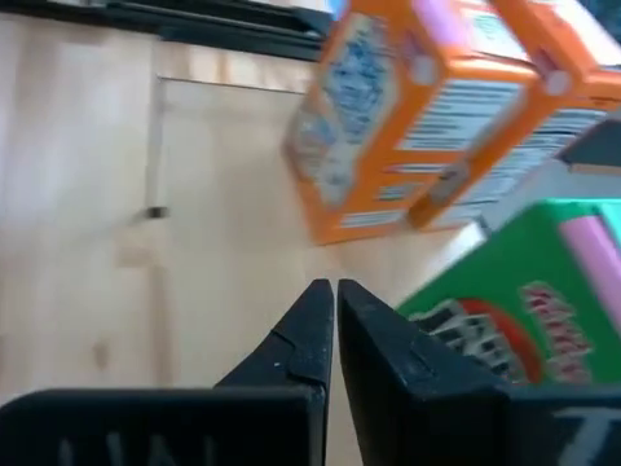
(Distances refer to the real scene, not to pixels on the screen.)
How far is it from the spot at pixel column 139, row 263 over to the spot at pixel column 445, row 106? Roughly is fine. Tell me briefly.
approx 0.28 metres
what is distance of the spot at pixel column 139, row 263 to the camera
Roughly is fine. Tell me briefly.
Roughly 0.34 metres from the viewpoint.
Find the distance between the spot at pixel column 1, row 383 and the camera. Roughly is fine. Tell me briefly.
Looks like 0.27 metres.
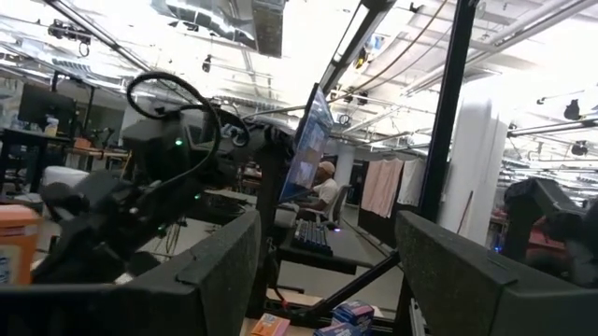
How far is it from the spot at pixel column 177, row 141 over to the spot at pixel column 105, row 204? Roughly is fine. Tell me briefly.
approx 0.10 metres
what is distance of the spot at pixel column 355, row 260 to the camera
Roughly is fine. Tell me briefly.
Roughly 1.11 metres from the viewpoint.
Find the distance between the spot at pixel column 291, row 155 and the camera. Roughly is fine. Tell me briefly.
Looks like 0.66 metres.
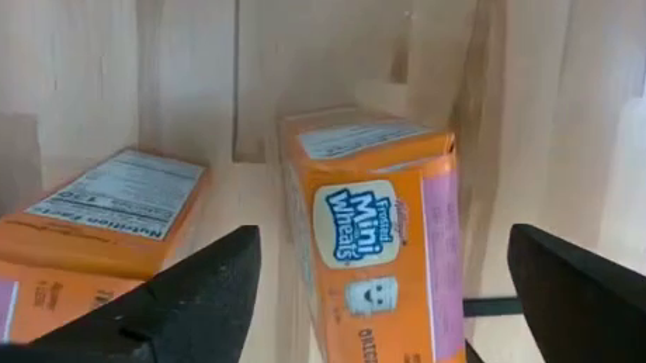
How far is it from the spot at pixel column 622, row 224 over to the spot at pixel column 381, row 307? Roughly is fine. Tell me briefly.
approx 0.23 metres
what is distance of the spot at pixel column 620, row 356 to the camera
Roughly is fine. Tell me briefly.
Roughly 0.07 metres from the viewpoint.
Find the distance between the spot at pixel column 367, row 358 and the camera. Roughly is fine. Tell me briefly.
Looks like 0.12 metres.
